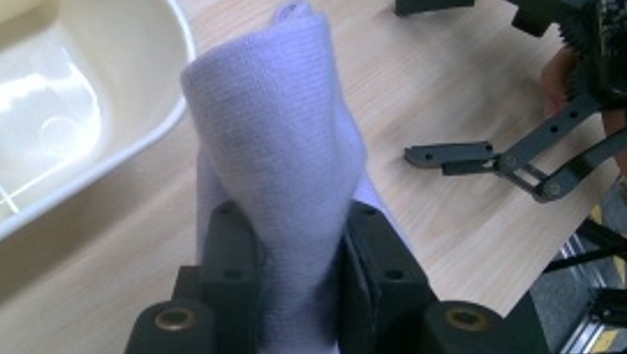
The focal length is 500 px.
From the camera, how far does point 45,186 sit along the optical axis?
171 mm

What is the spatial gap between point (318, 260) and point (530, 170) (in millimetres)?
188

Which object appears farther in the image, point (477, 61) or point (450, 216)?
point (477, 61)

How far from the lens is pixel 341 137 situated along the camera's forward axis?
89 millimetres

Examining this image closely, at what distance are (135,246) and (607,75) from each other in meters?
0.214

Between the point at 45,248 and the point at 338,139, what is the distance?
135mm

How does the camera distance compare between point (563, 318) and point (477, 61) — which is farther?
point (563, 318)

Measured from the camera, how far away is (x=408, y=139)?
0.910 feet

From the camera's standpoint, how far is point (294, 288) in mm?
88

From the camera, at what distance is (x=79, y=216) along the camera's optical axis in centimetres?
17.9

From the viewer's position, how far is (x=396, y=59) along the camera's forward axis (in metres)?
0.280

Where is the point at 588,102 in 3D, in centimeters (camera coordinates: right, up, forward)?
(12.2, 3.2, 24.5)

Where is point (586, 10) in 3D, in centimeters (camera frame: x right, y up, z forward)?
(12.2, 7.5, 25.0)

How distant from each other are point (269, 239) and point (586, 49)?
0.223 m

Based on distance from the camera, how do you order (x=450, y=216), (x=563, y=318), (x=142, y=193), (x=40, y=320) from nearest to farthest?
(x=40, y=320) < (x=142, y=193) < (x=450, y=216) < (x=563, y=318)

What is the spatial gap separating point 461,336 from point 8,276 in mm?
159

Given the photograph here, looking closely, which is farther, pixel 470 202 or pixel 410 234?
pixel 470 202

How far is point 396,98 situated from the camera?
27.6 cm

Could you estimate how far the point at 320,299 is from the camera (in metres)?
0.091

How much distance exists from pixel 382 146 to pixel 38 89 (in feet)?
0.540

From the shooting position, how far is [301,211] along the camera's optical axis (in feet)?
0.275

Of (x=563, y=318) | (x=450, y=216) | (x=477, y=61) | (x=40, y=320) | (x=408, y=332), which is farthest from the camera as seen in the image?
(x=563, y=318)

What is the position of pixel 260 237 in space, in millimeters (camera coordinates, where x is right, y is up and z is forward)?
(-9, -10, 86)
